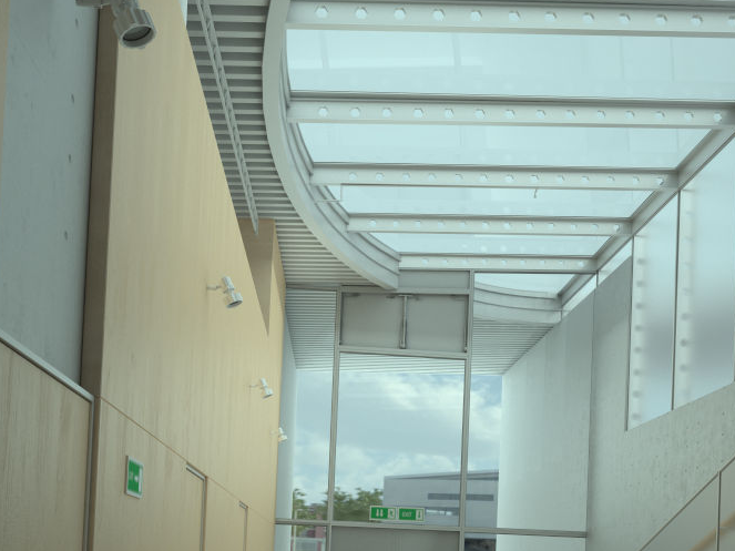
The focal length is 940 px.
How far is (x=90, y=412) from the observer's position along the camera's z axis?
329cm

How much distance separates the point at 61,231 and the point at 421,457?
1126cm

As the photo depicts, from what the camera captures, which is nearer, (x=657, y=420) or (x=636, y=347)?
(x=657, y=420)

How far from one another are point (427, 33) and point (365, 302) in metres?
6.36

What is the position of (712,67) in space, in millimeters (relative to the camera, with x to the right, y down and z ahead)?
(3166, -1842, 9322)

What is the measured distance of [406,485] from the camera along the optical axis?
13813 millimetres

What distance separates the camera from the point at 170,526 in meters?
4.68

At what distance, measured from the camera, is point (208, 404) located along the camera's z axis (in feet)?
20.1

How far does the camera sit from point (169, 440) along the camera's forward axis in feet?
15.3

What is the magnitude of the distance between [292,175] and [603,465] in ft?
20.4

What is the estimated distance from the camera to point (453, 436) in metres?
14.1

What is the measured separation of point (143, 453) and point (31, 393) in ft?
4.69

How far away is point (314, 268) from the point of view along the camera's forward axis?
13816 mm

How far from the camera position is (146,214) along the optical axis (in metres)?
4.17

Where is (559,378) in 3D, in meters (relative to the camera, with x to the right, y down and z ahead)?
(2.92, 1.52, 14.40)

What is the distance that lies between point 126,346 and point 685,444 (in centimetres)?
797

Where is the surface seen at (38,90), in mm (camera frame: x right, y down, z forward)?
(-934, -496, 2995)

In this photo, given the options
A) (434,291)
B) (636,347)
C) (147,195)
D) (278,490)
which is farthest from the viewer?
(434,291)

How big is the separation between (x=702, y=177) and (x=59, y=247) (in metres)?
9.12

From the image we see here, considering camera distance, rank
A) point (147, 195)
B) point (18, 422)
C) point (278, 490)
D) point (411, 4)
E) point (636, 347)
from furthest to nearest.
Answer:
point (278, 490), point (636, 347), point (411, 4), point (147, 195), point (18, 422)

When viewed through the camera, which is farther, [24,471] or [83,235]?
[83,235]

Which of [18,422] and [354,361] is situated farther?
[354,361]

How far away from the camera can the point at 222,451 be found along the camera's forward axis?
687cm
